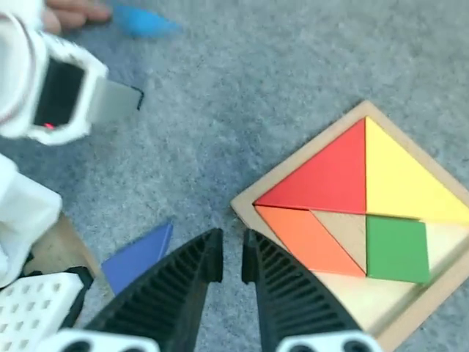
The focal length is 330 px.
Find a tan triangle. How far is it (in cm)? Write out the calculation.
Position in the image: (344, 231)
Edges: (337, 241), (365, 216)
Size in the image = sqrt((365 - 337)^2 + (241 - 216)^2) = 38 px
Actual size ≈ 2.3 cm
Depth = focal length * actual size / size in the image = 330 * 2.3 / 38 = 20.0 cm
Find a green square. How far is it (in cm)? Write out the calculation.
Position in the image: (396, 250)
Edges: (397, 218), (397, 280)
Size in the image = 280 - 218 = 62 px
Actual size ≈ 3.6 cm
Depth = focal length * actual size / size in the image = 330 * 3.6 / 62 = 19.2 cm
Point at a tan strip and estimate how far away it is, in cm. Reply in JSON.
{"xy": [62, 253], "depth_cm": 21.3}
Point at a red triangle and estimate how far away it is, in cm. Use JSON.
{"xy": [326, 180], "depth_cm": 21.0}
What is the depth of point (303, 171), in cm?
21.2
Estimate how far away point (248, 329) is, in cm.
19.0
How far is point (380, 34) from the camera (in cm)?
26.0
